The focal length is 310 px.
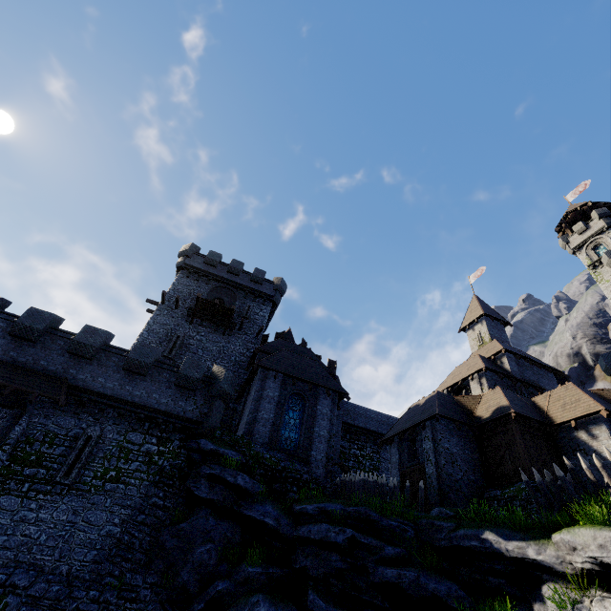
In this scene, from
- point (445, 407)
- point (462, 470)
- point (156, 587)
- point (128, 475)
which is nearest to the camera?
point (156, 587)

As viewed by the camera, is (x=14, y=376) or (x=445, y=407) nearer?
(x=14, y=376)

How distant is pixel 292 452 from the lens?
1852 centimetres

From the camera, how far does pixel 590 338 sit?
75.5 metres

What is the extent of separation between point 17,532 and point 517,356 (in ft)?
116

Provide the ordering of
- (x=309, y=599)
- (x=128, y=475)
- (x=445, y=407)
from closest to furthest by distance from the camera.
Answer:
1. (x=309, y=599)
2. (x=128, y=475)
3. (x=445, y=407)

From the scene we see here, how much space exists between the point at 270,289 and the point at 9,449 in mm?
22921

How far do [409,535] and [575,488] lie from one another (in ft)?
37.9

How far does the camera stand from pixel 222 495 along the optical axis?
49.4ft

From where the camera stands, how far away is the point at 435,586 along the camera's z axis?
11.0 metres

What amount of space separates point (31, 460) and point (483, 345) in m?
39.2

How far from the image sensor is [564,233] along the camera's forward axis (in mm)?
51750

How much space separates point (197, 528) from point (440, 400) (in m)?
17.4

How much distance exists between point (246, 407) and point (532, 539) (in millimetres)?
15941

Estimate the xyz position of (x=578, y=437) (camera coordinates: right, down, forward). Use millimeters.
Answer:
(15878, 7703, 17797)

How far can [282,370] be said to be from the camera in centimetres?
2133

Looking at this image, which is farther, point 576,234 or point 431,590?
point 576,234

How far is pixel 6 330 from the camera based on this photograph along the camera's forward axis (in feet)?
55.0

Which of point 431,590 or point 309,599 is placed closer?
point 431,590

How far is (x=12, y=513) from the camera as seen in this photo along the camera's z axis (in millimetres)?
13117

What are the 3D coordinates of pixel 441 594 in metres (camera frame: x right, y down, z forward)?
(4.82, 10.24, 10.83)

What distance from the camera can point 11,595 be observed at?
38.0 ft

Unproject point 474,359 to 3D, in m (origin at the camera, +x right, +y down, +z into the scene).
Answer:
(15.96, 5.08, 28.78)
